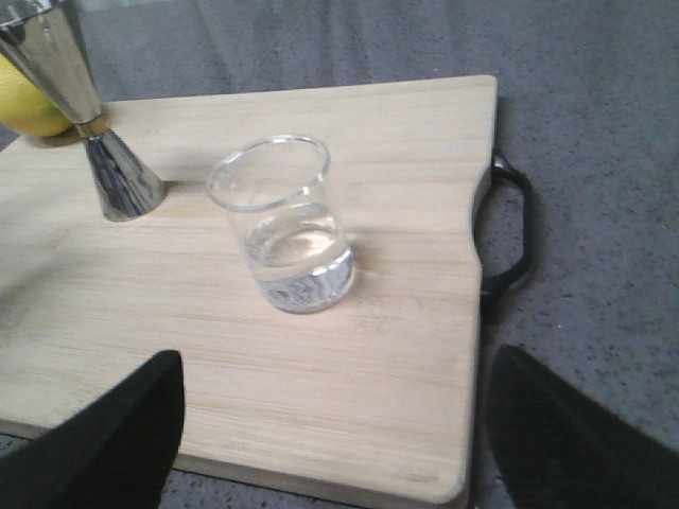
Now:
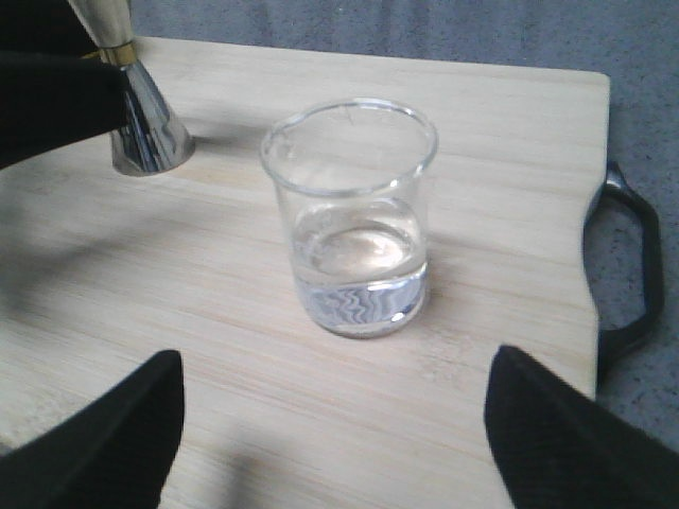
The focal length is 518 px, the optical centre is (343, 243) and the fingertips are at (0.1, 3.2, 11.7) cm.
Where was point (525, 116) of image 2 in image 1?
[429, 121]
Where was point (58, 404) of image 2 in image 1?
[93, 396]
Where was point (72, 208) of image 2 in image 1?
[77, 255]
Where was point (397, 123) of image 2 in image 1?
[300, 149]
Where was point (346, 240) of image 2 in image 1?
[290, 242]
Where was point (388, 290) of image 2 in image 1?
[325, 273]
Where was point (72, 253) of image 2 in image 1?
[84, 290]
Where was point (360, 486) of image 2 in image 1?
[314, 408]
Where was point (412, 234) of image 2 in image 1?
[333, 228]
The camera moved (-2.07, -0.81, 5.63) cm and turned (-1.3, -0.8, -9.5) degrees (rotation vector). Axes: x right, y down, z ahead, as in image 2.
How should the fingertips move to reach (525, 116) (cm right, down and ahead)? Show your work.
Same point in image 1: (429, 121)
Lens distortion: small
Without the rotation = (429, 121) rotated by (1.3, 0.8, 9.5) degrees = (457, 125)
Disparity in x = 457 - 525 = -68 px
Pixels from centre = 457 - 343 = 114 px
Depth = (focal length × move right - pixels from centre × move ahead) / disparity = (518 × (-2.07) - 114 × 5.63) / (-68) = (-1072.26 - 641.82) / (-68) = -1714.08 / (-68) = 25.2 cm
Right of the camera = (x - centre x) × depth / focal length = (525 - 343) × 25.2 / 518 = 8.9 cm
Down from the camera = (y - centre y) × depth / focal length = (116 - 243) × 25.2 / 518 = -6.2 cm
From the fingertips = (right, down, depth) - fingertips = (8.9, -6.2, 25.2) - (0.1, 3.2, 11.7) = (8.8, -9.4, 13.5) cm
Between the fingers? no
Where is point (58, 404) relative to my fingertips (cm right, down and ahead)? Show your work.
Same point in image 1: (93, 396)
Lens distortion: small
Without the rotation = (93, 396) rotated by (1.3, 0.8, 9.5) degrees = (83, 340)
Disparity in y = 340 - 404 = -64 px
Pixels from centre = 340 - 243 = 97 px
Depth = (focal length × move down - pixels from centre × move ahead) / disparity = (518 × (-0.81) - 97 × 5.63) / (-64) = (-419.58 - 546.11) / (-64) = -965.69 / (-64) = 15.1 cm
Right of the camera = (x - centre x) × depth / focal length = (58 - 343) × 15.1 / 518 = -8.3 cm
Down from the camera = (y - centre y) × depth / focal length = (404 - 243) × 15.1 / 518 = 4.7 cm
From the fingertips = (right, down, depth) - fingertips = (-8.3, 4.7, 15.1) - (0.1, 3.2, 11.7) = (-8.4, 1.5, 3.4) cm
Between the fingers? no
